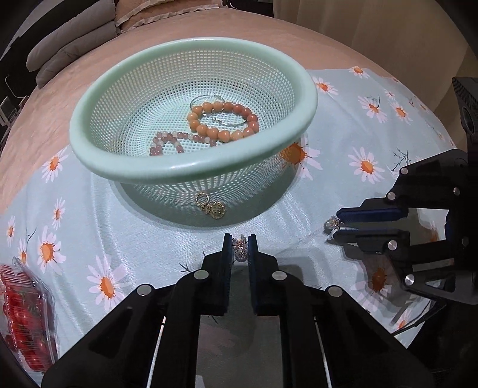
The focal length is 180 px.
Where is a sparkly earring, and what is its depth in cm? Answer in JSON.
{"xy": [240, 249], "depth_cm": 13.3}
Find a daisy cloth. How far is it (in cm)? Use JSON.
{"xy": [143, 227], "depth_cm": 13.6}
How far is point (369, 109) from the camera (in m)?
0.217
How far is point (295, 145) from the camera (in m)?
0.181
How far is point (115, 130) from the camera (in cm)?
15.1
